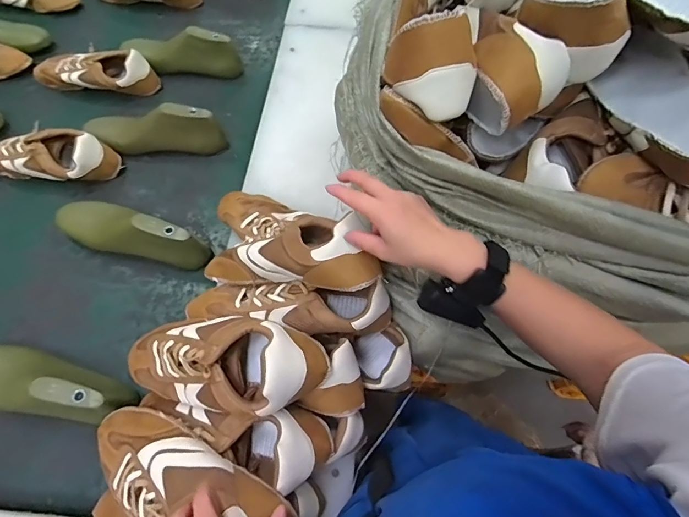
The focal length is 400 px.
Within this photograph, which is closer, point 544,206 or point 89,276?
point 544,206

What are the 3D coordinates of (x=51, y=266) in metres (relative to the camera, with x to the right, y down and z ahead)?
(-0.517, 0.014, 0.701)

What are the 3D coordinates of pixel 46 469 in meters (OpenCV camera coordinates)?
(-0.412, 0.292, 0.549)

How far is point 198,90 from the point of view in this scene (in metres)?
0.912

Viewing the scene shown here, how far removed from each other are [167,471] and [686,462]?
16.91 inches

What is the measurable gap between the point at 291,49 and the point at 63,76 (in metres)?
0.494

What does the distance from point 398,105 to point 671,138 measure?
0.263 meters

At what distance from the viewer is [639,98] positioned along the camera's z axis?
0.425 metres

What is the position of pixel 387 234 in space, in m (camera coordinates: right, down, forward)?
(0.043, -0.024, 0.398)

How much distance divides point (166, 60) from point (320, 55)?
1.132ft

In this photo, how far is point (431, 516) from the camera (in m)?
0.240

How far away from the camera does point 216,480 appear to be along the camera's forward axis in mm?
394

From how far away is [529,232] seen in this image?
42.2cm

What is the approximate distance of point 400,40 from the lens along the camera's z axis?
36.0cm

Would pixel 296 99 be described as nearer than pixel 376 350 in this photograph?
No

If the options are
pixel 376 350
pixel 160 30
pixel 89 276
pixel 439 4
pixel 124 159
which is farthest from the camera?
pixel 160 30

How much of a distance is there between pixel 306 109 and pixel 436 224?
51.4cm

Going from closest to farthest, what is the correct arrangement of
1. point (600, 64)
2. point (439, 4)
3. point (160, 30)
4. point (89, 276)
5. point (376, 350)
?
1. point (600, 64)
2. point (439, 4)
3. point (376, 350)
4. point (89, 276)
5. point (160, 30)

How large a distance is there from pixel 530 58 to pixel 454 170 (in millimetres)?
117

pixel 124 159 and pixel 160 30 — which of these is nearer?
pixel 124 159

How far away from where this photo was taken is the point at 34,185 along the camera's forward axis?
78.0 cm

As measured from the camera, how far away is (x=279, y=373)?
390 millimetres

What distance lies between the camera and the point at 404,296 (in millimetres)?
576
